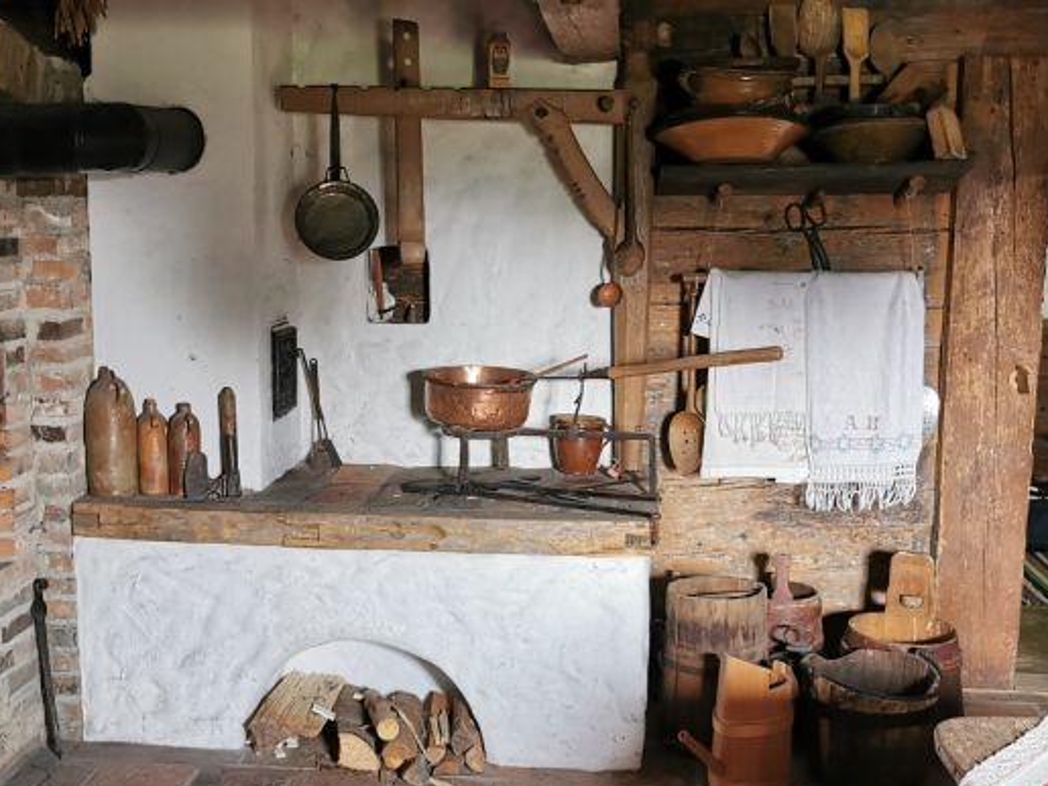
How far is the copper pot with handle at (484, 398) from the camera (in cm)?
367.2
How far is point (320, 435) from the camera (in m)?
4.086
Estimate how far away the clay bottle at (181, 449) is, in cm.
374.8
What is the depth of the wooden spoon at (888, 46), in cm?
378.7
